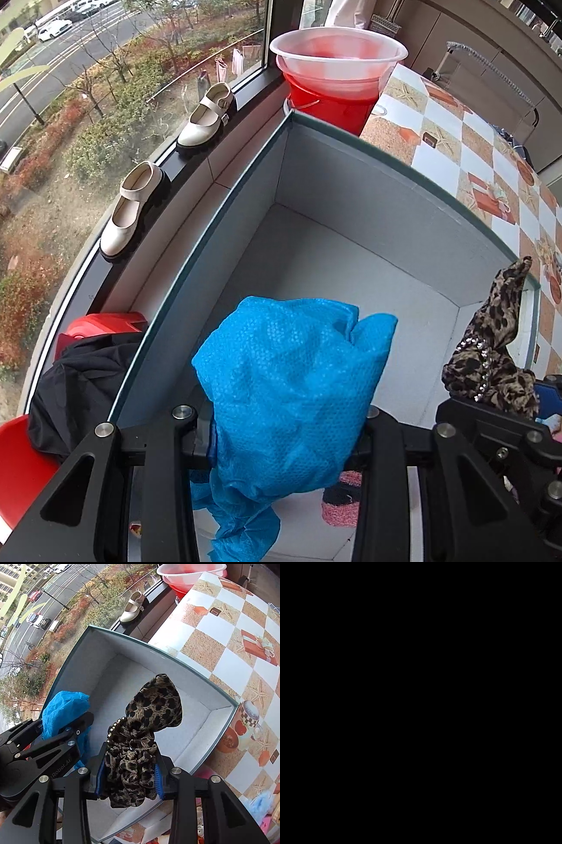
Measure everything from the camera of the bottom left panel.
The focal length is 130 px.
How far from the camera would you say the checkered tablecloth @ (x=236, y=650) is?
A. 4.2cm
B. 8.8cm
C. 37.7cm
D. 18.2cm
D
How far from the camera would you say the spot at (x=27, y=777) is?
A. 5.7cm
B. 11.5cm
A
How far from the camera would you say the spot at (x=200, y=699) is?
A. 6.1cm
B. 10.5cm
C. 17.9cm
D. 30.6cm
C
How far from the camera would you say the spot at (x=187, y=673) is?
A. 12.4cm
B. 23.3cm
A
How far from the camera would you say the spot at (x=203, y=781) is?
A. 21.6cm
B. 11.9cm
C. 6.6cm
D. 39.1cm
C
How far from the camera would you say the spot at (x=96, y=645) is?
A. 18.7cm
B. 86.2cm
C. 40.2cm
A
